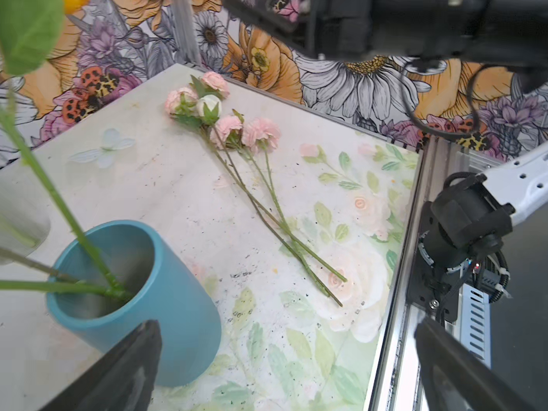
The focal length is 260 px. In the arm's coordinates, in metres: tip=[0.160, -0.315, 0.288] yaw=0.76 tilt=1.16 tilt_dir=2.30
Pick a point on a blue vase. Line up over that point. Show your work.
Blue vase: pixel (172, 299)
Going straight down, the gripper lands at: (272, 393)
Error right in the image ~ -0.081 m
Error up in the image ~ 0.043 m
Image right, in the arm's axes = (cos(yaw), sin(yaw)) = (cos(0.76), sin(0.76)) = (0.725, 0.689)
Image up, in the arm's axes = (-sin(yaw), cos(yaw)) = (-0.689, 0.725)
Move = error right * image right + error up * image up = -0.081 * (0.725, 0.689) + 0.043 * (-0.689, 0.725) = (-0.088, -0.025) m
Target = tip + move = (0.160, -0.315) + (-0.088, -0.025) = (0.072, -0.340) m
Length of the move = sqrt((-0.088)**2 + (-0.025)**2) = 0.091 m
Lined up before moving (within 0.02 m)? 0.091 >= 0.02, so no
